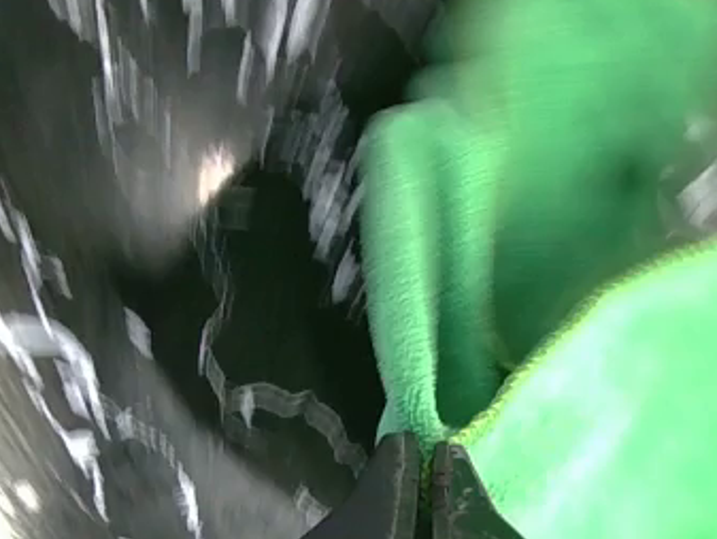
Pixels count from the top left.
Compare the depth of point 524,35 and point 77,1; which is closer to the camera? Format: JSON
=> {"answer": "point 77,1"}
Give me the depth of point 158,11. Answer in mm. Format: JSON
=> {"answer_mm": 240}
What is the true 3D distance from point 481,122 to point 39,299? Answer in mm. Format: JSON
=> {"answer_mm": 142}
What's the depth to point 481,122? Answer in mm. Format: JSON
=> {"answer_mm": 267}
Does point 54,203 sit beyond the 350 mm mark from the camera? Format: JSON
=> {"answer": false}
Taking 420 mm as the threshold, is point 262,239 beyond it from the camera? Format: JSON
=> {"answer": false}
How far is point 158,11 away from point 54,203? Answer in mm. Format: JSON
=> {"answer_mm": 60}
